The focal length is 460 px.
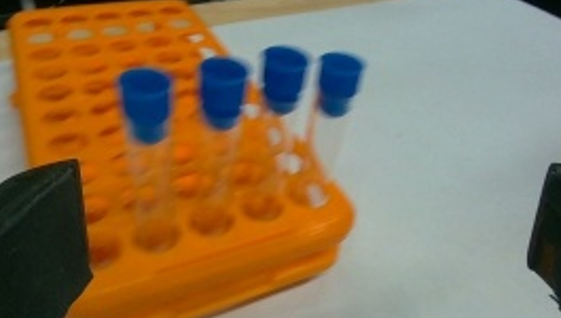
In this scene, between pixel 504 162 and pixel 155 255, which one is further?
pixel 504 162

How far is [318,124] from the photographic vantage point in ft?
0.581

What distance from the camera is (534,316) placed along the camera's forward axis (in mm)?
226

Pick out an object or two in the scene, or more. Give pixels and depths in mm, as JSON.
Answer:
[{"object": "rack", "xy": [134, 75], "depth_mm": 132}]

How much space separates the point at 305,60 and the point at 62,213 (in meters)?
0.099

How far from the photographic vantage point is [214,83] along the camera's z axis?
136mm

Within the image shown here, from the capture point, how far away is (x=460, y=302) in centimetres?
22.7

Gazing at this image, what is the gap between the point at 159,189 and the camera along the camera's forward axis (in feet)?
0.513

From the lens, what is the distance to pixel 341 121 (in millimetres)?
176

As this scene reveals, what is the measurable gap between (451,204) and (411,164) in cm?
3.9

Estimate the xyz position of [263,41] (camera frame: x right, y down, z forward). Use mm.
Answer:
(-16, -107, 419)

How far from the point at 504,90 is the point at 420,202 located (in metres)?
0.184

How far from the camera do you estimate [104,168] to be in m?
0.201

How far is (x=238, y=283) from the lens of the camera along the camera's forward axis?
0.626ft

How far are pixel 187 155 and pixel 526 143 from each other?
10.15 inches

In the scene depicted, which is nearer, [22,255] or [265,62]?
[22,255]

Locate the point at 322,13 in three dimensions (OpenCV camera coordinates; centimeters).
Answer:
(4.4, -15.2, 48.6)

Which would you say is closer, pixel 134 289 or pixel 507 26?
pixel 134 289
